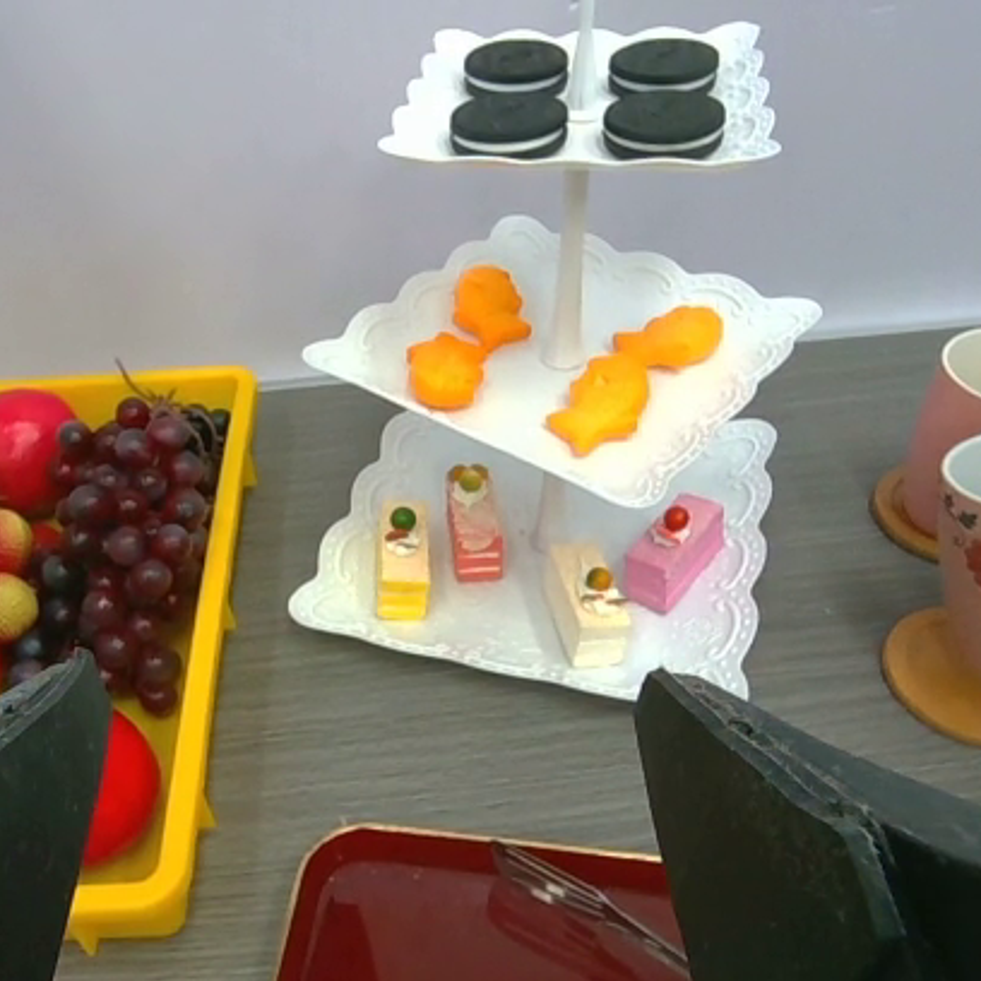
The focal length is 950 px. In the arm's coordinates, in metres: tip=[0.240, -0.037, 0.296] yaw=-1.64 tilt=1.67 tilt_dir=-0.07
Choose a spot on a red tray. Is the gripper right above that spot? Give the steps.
Red tray: pixel (426, 955)
Going straight down, the gripper lands: below the picture
Offset right in the picture: about 0.001 m
Offset up in the picture: about 0.083 m
Picture right, in the arm's axes = (cos(yaw), sin(yaw)) = (cos(-1.64), sin(-1.64)) = (-0.069, -0.998)
Picture up, in the arm's axes = (-sin(yaw), cos(yaw)) = (0.998, -0.069)
Move = offset right * picture right + offset up * picture up = 0.001 * (-0.069, -0.998) + 0.083 * (0.998, -0.069) = (0.083, -0.007) m
Goal = tip + move = (0.240, -0.037) + (0.083, -0.007) = (0.323, -0.044) m
Distance to move = sqrt(0.083^2 + (-0.007)^2) = 0.083 m
Lined up (within 0.02 m)? 0.083 >= 0.02, so no
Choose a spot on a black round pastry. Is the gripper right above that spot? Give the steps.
Black round pastry: pixel (489, 126)
Going straight down, the gripper lands: below the picture
Offset right in the picture: about 0.040 m
Offset up in the picture: about 0.286 m
Picture right, in the arm's axes = (cos(yaw), sin(yaw)) = (cos(-1.64), sin(-1.64)) = (-0.069, -0.998)
Picture up, in the arm's axes = (-sin(yaw), cos(yaw)) = (0.998, -0.069)
Move = offset right * picture right + offset up * picture up = 0.040 * (-0.069, -0.998) + 0.286 * (0.998, -0.069) = (0.283, -0.060) m
Goal = tip + move = (0.240, -0.037) + (0.283, -0.060) = (0.523, -0.097) m
Distance to move = sqrt(0.283^2 + (-0.060)^2) = 0.289 m
Lined up (within 0.02 m)? 0.289 >= 0.02, so no
